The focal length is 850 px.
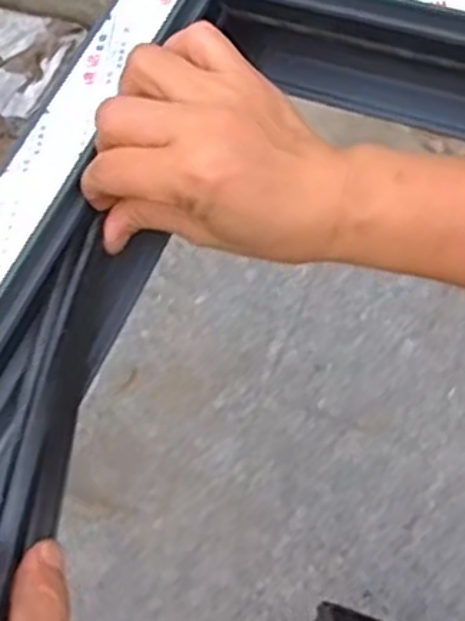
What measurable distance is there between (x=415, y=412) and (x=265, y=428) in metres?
0.26

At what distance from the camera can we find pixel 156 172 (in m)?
0.37

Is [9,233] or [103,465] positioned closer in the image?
[9,233]

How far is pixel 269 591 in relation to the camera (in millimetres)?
1395

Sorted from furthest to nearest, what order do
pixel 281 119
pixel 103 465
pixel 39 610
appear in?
pixel 103 465, pixel 281 119, pixel 39 610

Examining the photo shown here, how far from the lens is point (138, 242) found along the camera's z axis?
0.43 meters

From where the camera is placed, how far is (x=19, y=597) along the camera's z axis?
14.15 inches

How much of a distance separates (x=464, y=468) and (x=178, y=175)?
116.1cm

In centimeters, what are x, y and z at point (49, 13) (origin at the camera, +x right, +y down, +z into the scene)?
(-41.3, -66.5, 187.2)

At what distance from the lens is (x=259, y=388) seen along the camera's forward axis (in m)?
1.54

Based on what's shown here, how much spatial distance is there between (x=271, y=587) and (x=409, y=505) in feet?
0.82

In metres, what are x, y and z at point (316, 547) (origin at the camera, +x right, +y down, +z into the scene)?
(0.137, 0.367, 1.425)

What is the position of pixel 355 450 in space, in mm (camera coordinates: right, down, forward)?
(206, 226, 1458)

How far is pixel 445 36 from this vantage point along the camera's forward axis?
412 millimetres

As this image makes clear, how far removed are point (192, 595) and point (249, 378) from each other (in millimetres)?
355

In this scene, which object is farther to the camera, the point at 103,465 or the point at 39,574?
the point at 103,465

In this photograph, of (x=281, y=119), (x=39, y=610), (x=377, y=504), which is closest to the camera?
(x=39, y=610)

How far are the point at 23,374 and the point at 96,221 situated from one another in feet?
0.25

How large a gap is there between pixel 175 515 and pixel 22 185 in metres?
1.17

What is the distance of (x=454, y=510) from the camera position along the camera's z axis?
54.84 inches

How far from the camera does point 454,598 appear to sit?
4.400 feet

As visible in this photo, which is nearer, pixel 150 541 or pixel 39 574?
pixel 39 574

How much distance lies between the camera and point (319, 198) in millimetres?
378
